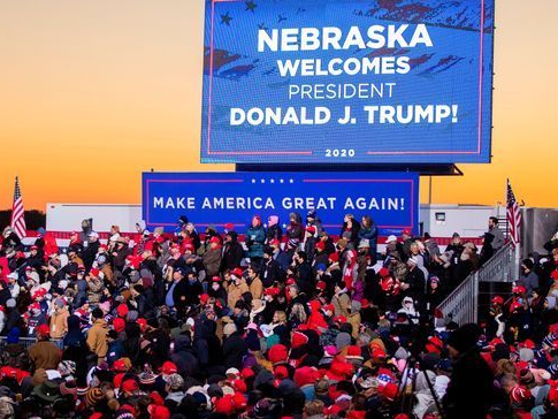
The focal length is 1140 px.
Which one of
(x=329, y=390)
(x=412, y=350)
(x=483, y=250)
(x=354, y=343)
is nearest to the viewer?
(x=412, y=350)

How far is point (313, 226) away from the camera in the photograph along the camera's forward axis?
23.2 metres

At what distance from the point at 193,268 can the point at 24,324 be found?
11.3 ft

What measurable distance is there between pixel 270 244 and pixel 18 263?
238 inches

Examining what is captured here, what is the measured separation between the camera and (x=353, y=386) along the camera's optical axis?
1426 centimetres

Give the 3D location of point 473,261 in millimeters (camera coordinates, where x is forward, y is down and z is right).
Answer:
(21021, 960, 3566)

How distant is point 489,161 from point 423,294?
18.9 feet

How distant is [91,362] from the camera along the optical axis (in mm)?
18366

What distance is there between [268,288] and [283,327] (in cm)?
270

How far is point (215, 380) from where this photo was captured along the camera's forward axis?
15.4 meters

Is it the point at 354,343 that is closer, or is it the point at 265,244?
the point at 354,343

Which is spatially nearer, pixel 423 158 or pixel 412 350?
pixel 412 350

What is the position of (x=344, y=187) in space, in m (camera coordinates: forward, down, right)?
(25.34, -0.50, 1.45)

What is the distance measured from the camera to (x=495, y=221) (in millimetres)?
22853

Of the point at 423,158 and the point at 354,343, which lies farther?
the point at 423,158

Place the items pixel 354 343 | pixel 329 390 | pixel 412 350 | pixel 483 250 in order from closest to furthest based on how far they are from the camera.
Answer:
pixel 412 350, pixel 329 390, pixel 354 343, pixel 483 250

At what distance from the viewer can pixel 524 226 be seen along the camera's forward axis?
26200mm

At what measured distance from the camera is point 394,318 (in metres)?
19.5

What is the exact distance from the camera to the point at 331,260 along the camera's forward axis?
21533 millimetres

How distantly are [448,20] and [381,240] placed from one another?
5.04m

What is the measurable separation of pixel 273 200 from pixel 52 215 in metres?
7.14

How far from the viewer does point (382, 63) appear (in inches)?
1005

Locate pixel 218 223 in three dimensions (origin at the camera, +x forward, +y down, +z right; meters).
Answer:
(26.32, 0.33, -1.41)
